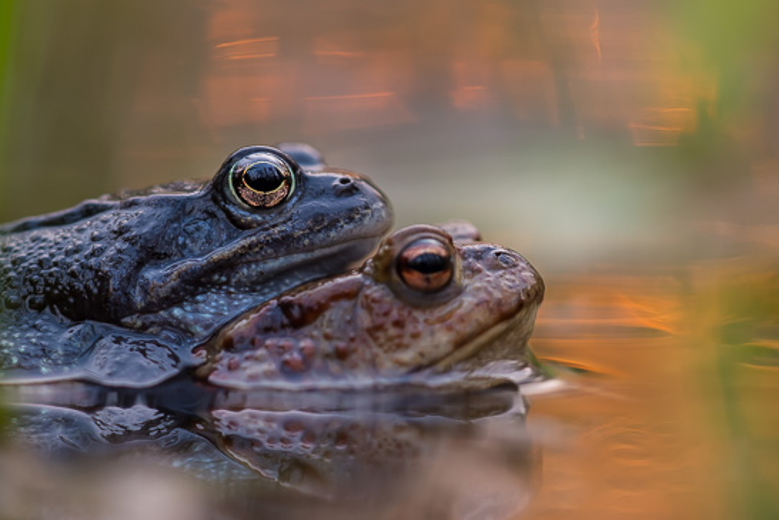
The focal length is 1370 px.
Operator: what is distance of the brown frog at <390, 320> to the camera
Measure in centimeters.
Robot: 13.8 cm
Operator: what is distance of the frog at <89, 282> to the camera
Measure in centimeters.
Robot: 14.5 cm
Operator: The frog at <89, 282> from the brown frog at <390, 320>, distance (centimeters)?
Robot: 3.3 cm
